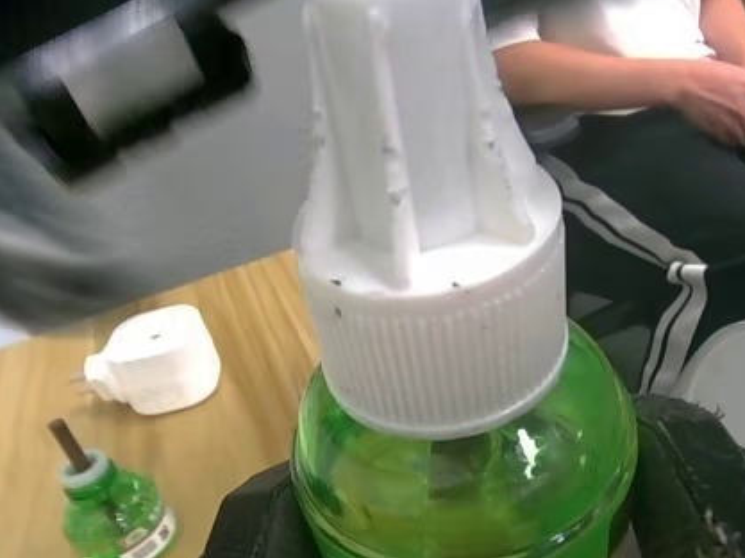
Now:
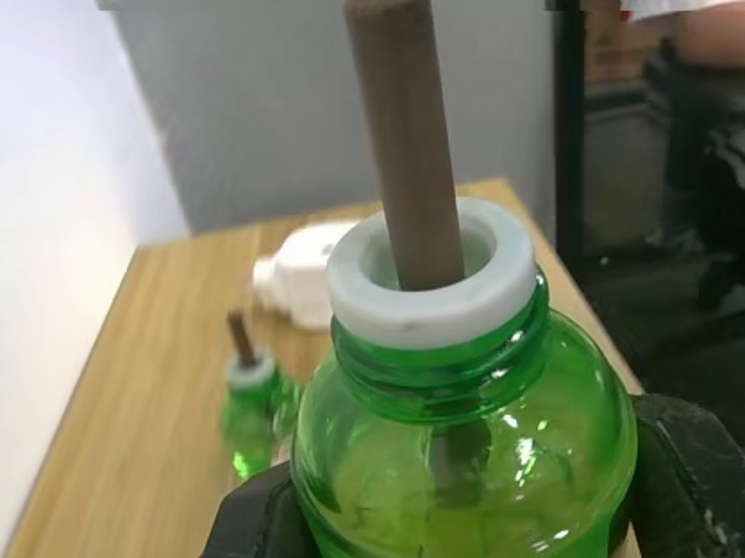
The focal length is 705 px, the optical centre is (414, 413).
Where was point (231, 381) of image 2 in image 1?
[66, 485]
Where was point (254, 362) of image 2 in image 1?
[88, 462]
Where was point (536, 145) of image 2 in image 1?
hidden
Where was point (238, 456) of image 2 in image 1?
[89, 557]
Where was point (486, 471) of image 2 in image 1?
moved
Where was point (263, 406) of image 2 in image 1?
[105, 504]
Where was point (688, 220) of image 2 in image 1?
hidden
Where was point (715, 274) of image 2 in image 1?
hidden
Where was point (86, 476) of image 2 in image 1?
out of view
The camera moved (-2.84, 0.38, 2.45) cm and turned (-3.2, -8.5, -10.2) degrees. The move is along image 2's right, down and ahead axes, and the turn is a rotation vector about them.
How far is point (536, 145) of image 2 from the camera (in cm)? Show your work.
Same point in image 1: hidden, so can't triangulate
Estimated depth ≈ 82.4 cm
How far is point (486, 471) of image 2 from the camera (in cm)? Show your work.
Same point in image 1: it moved, so can't triangulate
Estimated depth ≈ 7.7 cm
